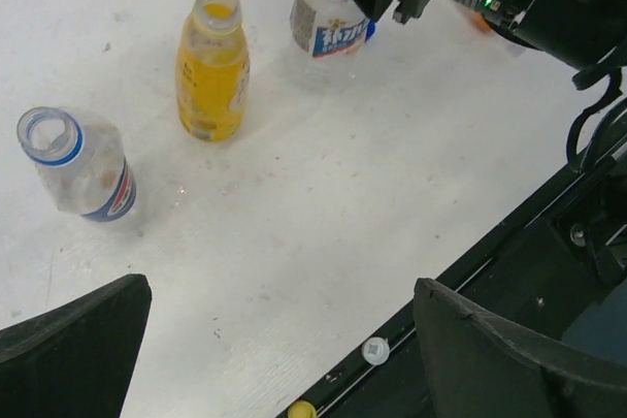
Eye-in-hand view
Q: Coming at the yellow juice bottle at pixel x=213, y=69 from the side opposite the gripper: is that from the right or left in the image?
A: left
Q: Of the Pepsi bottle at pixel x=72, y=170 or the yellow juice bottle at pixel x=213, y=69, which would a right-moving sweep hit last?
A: the yellow juice bottle
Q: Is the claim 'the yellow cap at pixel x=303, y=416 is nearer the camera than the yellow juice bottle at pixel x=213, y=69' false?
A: yes
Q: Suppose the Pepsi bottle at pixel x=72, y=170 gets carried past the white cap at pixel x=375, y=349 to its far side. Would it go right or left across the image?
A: right
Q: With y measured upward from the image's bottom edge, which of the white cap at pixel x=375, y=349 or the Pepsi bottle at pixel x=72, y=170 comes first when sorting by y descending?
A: the Pepsi bottle
